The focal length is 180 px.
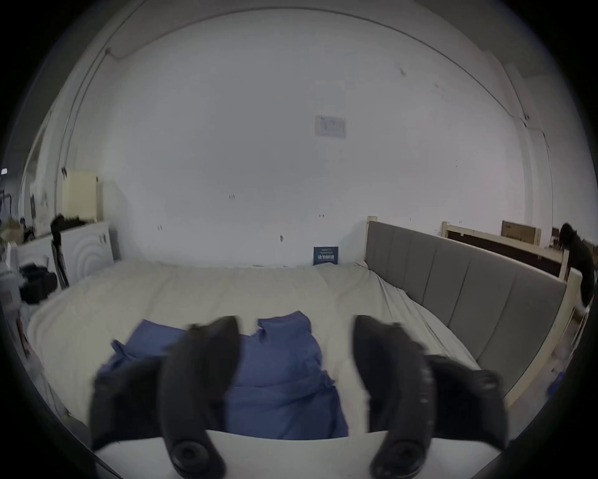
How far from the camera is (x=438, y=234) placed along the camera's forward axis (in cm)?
126.6

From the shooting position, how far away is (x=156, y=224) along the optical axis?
1.087 metres

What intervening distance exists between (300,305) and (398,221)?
1012mm

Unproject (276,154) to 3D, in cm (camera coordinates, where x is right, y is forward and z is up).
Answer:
(-15.0, 107.1, 56.0)

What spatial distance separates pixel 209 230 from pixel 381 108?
1587mm

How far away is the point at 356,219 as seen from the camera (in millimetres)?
1190

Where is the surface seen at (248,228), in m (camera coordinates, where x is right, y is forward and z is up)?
(-0.340, 1.151, 0.078)

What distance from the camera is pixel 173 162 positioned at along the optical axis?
101.2cm

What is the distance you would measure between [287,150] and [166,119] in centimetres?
105.7

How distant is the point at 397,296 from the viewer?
63.3 centimetres

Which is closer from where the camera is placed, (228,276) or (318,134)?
(228,276)

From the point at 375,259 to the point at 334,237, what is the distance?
1.097 ft

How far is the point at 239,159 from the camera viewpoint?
1.059 metres

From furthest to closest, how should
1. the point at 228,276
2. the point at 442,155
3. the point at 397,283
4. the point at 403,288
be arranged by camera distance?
the point at 442,155 > the point at 228,276 > the point at 397,283 > the point at 403,288

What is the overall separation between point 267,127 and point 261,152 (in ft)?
0.627

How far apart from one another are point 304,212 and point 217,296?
29.21 inches

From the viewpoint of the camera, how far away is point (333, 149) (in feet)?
3.563

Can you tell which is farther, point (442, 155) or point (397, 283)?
point (442, 155)

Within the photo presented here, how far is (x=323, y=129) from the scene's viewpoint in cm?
105.4

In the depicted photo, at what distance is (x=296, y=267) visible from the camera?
1.127 m

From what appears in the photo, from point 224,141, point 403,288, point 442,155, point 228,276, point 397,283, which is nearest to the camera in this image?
point 403,288

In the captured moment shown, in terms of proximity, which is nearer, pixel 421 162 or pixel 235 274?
pixel 235 274

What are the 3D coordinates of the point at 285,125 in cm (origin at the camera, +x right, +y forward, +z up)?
(-9.3, 103.1, 77.2)
